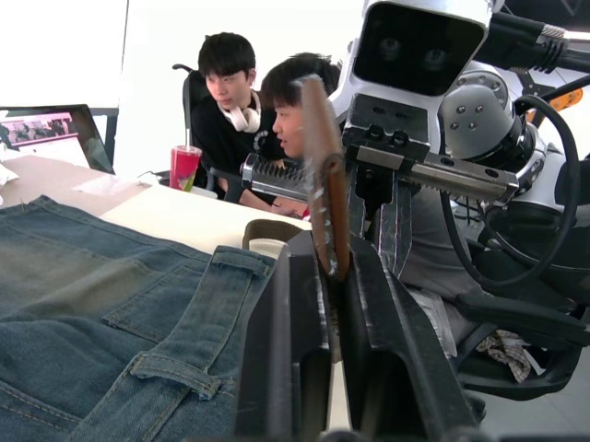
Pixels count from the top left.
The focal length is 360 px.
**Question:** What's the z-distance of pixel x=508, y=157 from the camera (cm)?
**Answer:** Estimated at 26.7 centimetres.

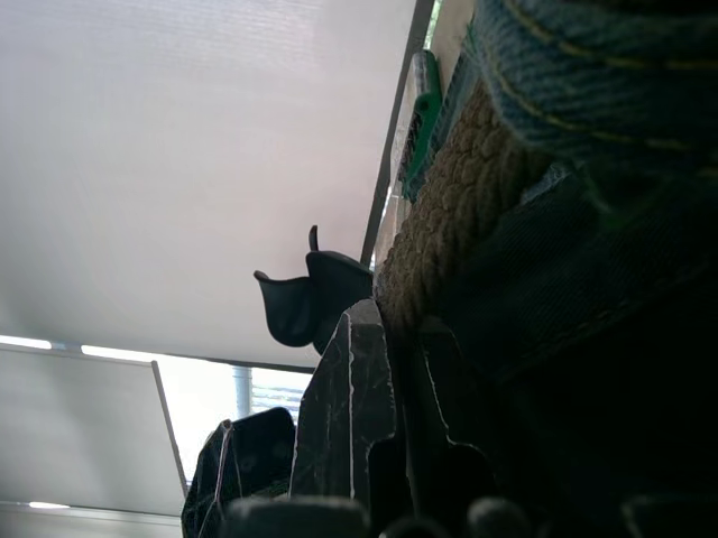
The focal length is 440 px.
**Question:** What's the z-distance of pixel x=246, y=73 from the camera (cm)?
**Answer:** Estimated at 83.1 centimetres.

